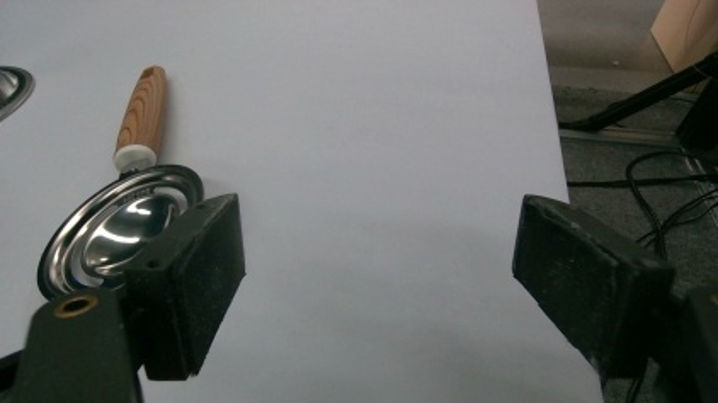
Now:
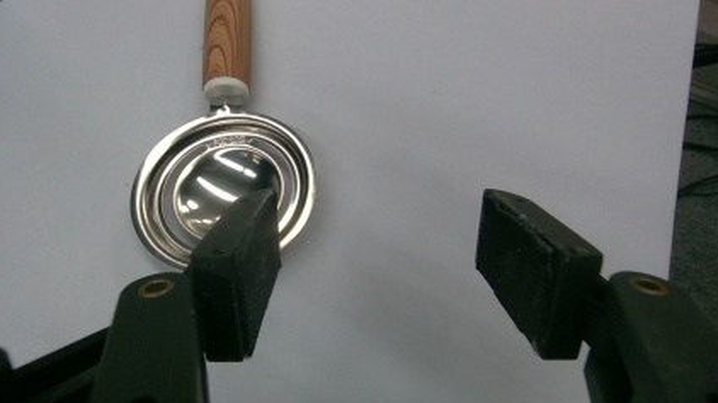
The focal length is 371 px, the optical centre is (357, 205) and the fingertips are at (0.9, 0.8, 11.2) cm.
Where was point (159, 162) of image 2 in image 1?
[72, 227]
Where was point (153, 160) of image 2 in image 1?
[67, 226]
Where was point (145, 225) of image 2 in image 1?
[55, 280]
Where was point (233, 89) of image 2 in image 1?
[141, 153]
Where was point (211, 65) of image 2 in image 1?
[120, 141]
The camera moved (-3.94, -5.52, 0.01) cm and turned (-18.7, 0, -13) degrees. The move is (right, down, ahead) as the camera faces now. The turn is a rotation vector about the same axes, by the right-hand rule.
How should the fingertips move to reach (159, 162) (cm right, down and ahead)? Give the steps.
Same point in image 1: (72, 227)
Lens distortion: small
Without the rotation = (72, 227) rotated by (18.7, 0, 13) degrees = (70, 34)
Disparity in y = 34 − 162 = -128 px
Pixels from centre = 34 − 205 = -171 px
Depth = (focal length × move down − pixels from centre × move ahead) / disparity = (371 × (-5.52) − (-171) × 0.01) / (-128) = (-2047.92 − (-1.71)) / (-128) = -2046.21 / (-128) = 16.0 cm
Right of the camera = (x − centre x) × depth / focal length = (159 − 357) × 16.0 / 371 = -8.5 cm
Down from the camera = (y − centre y) × depth / focal length = (162 − 205) × 16.0 / 371 = -1.9 cm
Offset = (right, down, depth) − fingertips = (-8.5, -1.9, 16.0) − (0.9, 0.8, 11.2) = (-9.4, -2.7, 4.8) cm
Between the fingers? no
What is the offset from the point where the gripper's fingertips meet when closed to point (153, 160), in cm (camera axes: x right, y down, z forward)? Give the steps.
Same point in image 1: (67, 226)
Lens distortion: small
Without the rotation = (67, 226) rotated by (18.7, 0, 13) degrees = (65, 31)
Disparity in y = 31 − 160 = -129 px
Pixels from centre = 31 − 205 = -174 px
Depth = (focal length × move down − pixels from centre × move ahead) / disparity = (371 × (-5.52) − (-174) × 0.01) / (-129) = (-2047.92 − (-1.74)) / (-129) = -2046.18 / (-129) = 15.9 cm
Right of the camera = (x − centre x) × depth / focal length = (153 − 357) × 15.9 / 371 = -8.7 cm
Down from the camera = (y − centre y) × depth / focal length = (160 − 205) × 15.9 / 371 = -1.9 cm
Offset = (right, down, depth) − fingertips = (-8.7, -1.9, 15.9) − (0.9, 0.8, 11.2) = (-9.6, -2.7, 4.7) cm
Between the fingers? no
